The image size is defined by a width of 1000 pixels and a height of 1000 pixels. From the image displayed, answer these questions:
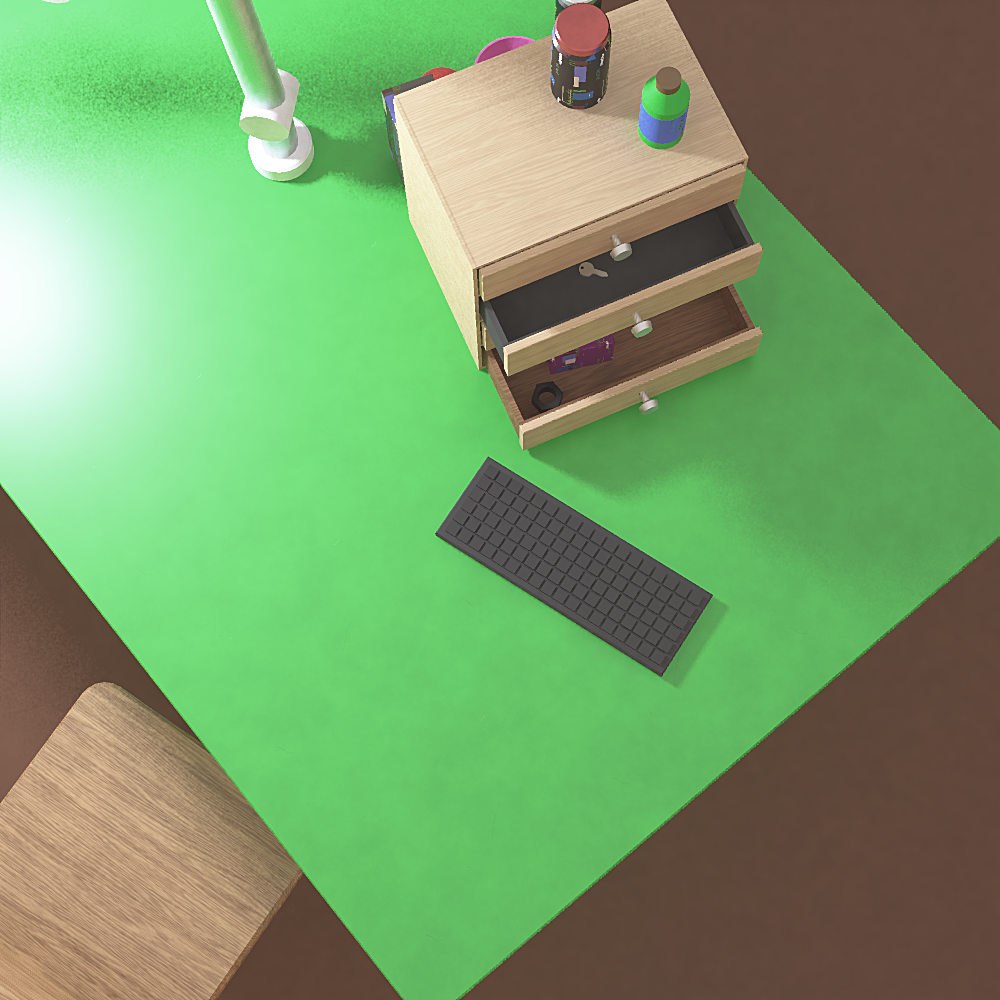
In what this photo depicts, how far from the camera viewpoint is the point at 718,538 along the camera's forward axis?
242.3 centimetres

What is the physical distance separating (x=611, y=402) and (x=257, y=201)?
0.60 metres

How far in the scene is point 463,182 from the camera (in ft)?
7.21

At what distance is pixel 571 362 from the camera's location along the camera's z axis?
96.73 inches

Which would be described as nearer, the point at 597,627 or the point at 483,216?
the point at 483,216

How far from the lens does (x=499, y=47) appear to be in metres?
2.60

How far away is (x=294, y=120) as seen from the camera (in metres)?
2.57

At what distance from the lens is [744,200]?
8.415 feet

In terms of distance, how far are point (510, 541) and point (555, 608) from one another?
0.11 meters

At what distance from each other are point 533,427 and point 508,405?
0.06 m

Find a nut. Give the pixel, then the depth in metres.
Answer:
(546, 388), 2.463 metres

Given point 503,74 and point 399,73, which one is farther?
point 399,73

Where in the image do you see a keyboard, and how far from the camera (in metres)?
(574, 566), 2.397 metres

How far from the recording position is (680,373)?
2429mm

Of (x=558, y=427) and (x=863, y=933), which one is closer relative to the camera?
(x=558, y=427)

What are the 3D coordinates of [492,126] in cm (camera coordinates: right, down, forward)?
(-0.9, -46.2, 221.9)

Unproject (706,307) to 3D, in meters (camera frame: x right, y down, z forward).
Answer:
(0.289, -0.269, 2.510)

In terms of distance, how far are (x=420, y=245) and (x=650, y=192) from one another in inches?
18.35

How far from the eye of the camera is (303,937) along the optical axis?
10.171ft
